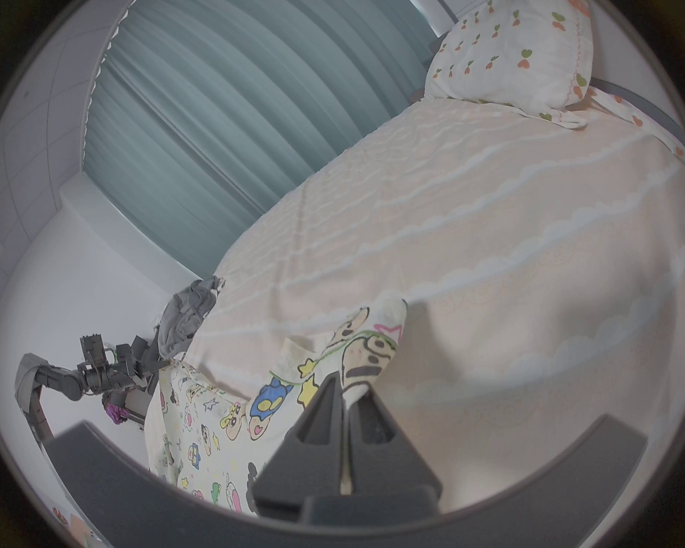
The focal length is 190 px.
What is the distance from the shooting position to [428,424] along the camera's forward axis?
3.29 inches

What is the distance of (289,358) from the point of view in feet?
0.518

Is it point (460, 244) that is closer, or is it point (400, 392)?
point (400, 392)

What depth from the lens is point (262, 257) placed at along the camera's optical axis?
51.3 centimetres

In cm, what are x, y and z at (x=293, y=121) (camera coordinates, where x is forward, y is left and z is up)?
(93.6, 30.0, 93.5)

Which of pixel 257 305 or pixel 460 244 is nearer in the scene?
pixel 460 244

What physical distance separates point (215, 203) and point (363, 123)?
133.1 cm

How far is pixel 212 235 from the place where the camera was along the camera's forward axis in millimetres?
1633

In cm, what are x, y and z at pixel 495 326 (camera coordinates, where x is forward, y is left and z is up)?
(9.2, -9.3, -3.2)

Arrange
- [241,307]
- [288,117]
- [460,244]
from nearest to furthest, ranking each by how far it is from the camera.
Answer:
1. [460,244]
2. [241,307]
3. [288,117]

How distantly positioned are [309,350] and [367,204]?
231mm

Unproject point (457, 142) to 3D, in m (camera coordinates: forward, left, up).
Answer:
(0.233, -0.184, 0.208)

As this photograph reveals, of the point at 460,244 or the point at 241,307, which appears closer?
the point at 460,244

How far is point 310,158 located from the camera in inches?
43.67

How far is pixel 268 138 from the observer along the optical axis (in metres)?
1.012

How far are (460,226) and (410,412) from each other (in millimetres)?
155

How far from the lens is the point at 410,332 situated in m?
0.130

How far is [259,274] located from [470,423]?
0.458m

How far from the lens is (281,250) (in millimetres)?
428

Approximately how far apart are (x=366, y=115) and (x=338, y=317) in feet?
3.944

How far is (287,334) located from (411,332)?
15.1 centimetres

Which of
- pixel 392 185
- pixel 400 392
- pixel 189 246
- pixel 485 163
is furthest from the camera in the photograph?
pixel 189 246

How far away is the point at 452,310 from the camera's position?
4.63 inches
